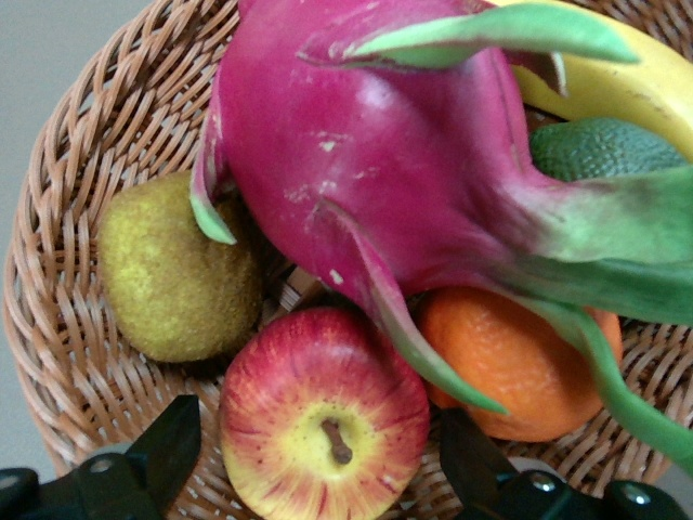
**Question:** What is the position of the apple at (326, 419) relative to the gripper's fingertip point, as x, y, z in cm with camera axes x forward, y left, z up?
**Answer:** (-3.7, -0.3, 1.5)

**Question:** Relative to the gripper's fingertips, what are the x, y and z of the banana? Camera axes x forward, y left, z up; units cm.
**Answer:** (0.5, -13.2, 13.2)

